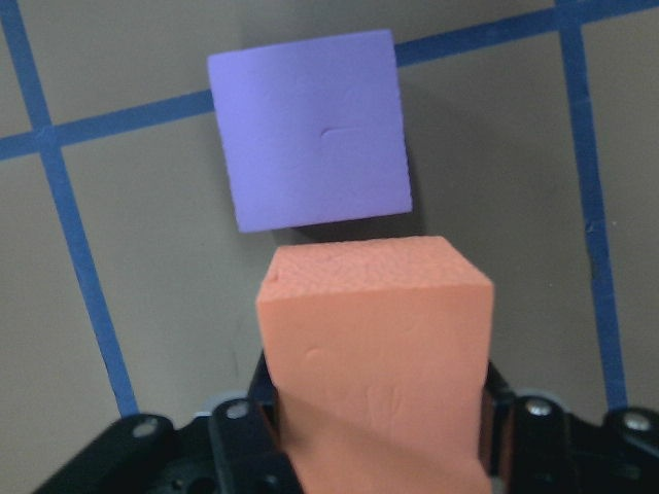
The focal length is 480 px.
Locate the orange block with one point. Not visible? Then just say skip. -> (377, 340)
Point (421, 313) vs point (235, 265), which is nearer the lens? -> point (421, 313)
So how far away from us is point (635, 303) in this picture? Use mm. -> 232
Where in the image can you see the purple block? Not visible? Then just say skip. -> (310, 128)
